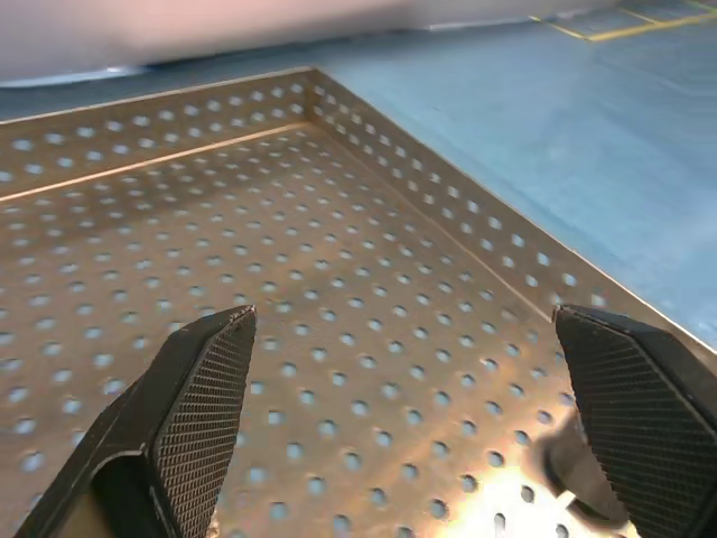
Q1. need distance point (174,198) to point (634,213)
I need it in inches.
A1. The distance is about 12.1 inches.

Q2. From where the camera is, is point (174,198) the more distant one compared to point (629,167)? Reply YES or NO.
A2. NO.

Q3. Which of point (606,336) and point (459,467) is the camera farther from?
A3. Looks like point (459,467).

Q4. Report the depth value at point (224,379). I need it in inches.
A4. Around 3.2 inches.

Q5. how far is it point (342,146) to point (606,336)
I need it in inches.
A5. ~10.6 inches

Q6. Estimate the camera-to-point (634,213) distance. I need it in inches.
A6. It's roughly 12.1 inches from the lens.

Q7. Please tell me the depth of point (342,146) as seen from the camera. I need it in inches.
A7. 12.8 inches or so.

